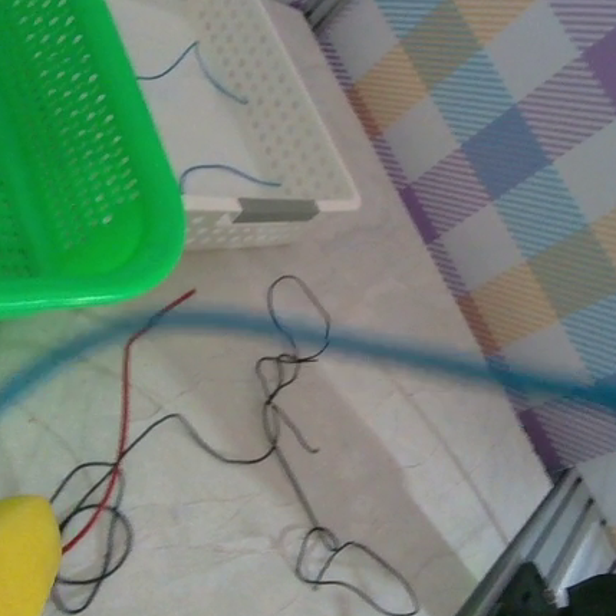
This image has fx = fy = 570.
- How much approach distance remains between the fingertips and the green basket at pixel x=26, y=253?
- about 24.8 centimeters
- How much left-right adjustment before the fingers are lined up with the white basket at pixel x=299, y=181?
- 3.0 centimeters to the left
- What lateral offset separates the green basket at pixel x=26, y=253 from the gripper's fingertips?
- 18.3 centimeters to the left
- Robot, how far forward along the approach axis is the white basket at pixel x=299, y=181 from your fingertips?
- about 44.0 centimeters
